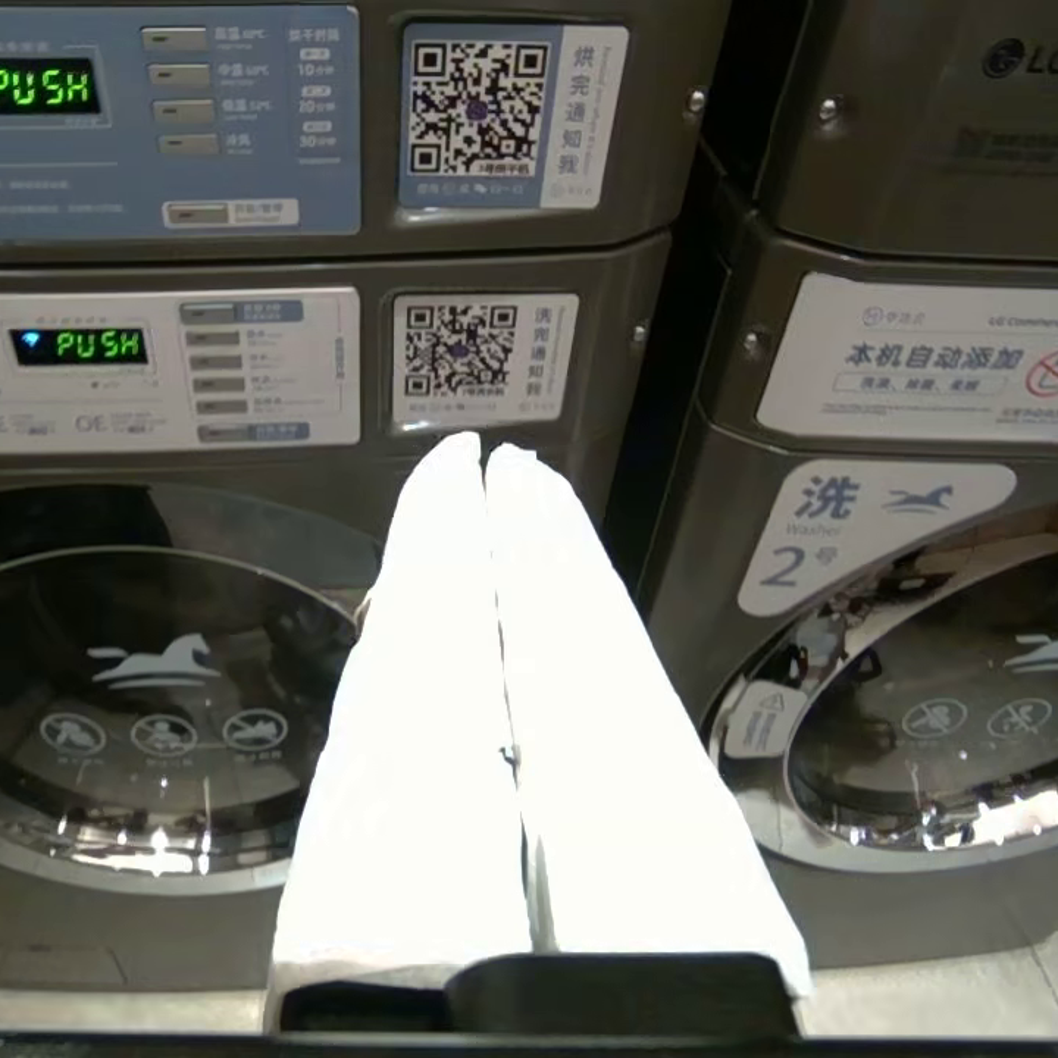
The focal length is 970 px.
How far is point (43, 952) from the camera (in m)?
1.095
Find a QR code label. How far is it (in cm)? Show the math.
Location: (482, 347)
Edge pixels: (394, 363), (569, 361)
Apparent span = sqrt((569 - 394)^2 + (363 - 361)^2) = 175 px
Physical span: about 10.0 cm
Distance from the camera = focal length * physical span / apparent span = 970 * 10.0 / 175 = 55.4 cm
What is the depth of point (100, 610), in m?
0.703
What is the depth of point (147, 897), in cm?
98.5
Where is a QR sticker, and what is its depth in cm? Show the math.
Location: (475, 90)
Edge pixels: (409, 105), (543, 110)
Apparent span = sqrt((543 - 409)^2 + (110 - 105)^2) = 134 px
Physical span: about 6.2 cm
Distance from the camera = focal length * physical span / apparent span = 970 * 6.2 / 134 = 44.9 cm
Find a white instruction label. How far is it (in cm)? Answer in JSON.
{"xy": [913, 362], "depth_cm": 55.1}
